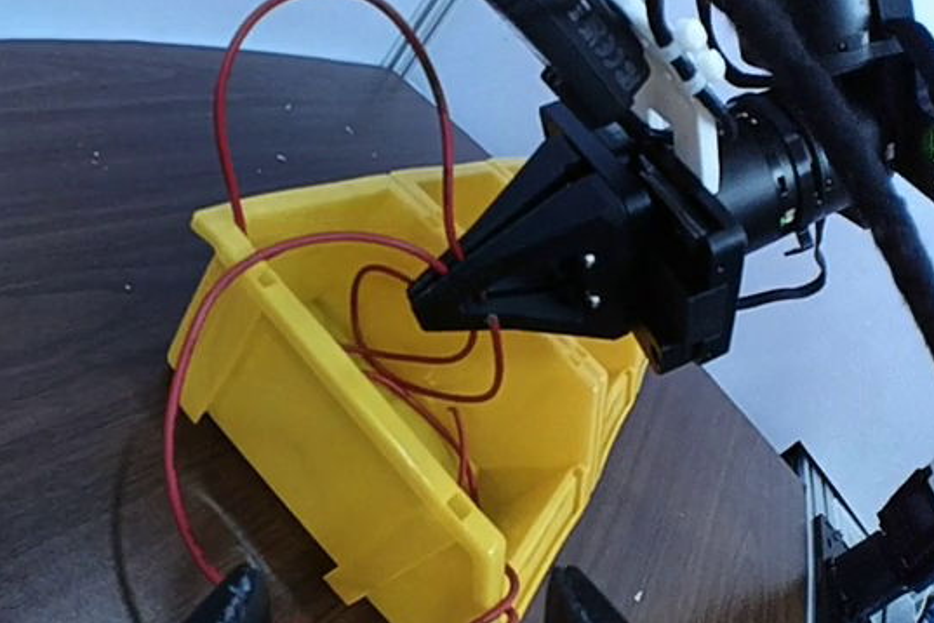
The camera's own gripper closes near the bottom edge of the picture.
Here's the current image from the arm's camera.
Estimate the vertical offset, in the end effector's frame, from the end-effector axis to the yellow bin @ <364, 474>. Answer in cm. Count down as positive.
3.5
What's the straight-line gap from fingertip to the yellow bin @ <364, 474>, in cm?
8.1
